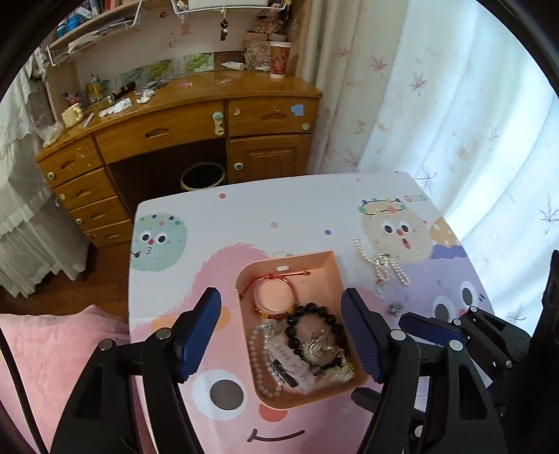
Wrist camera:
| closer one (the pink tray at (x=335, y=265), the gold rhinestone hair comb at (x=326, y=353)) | The gold rhinestone hair comb. |
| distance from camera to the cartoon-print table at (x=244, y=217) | 36 centimetres. |
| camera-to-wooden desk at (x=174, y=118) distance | 57 centimetres. |
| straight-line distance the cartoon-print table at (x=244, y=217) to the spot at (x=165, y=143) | 53 centimetres. |
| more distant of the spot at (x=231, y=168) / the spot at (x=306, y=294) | The spot at (x=231, y=168). |
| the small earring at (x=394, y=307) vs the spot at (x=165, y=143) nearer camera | The small earring at (x=394, y=307). |
